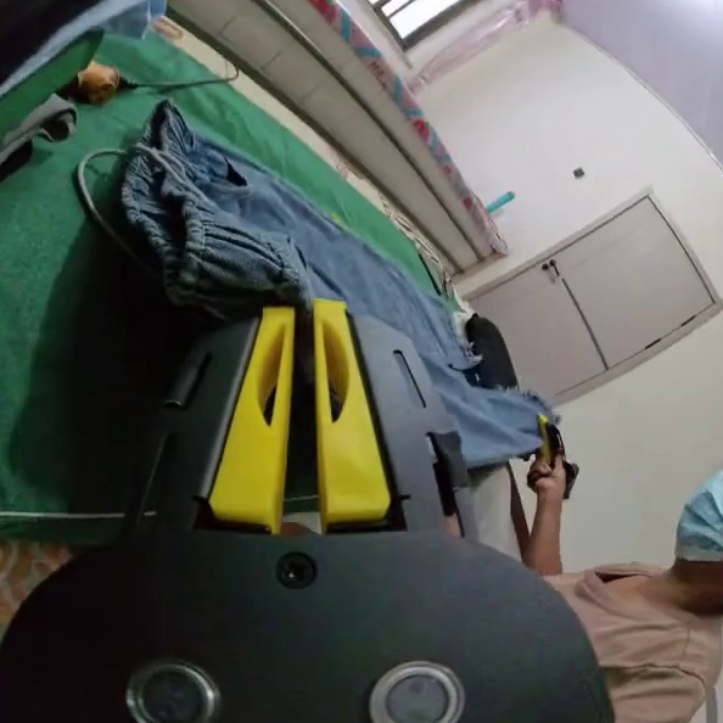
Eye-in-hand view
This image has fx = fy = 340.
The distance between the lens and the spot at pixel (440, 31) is 223 cm.
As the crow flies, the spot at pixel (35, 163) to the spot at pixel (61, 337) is 15 cm.
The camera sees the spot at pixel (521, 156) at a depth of 248 cm.
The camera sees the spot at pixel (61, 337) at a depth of 16 cm.
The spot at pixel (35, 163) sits 16 cm from the camera.
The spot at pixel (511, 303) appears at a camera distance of 256 cm.
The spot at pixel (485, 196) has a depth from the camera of 266 cm.
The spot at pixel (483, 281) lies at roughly 266 cm from the camera.
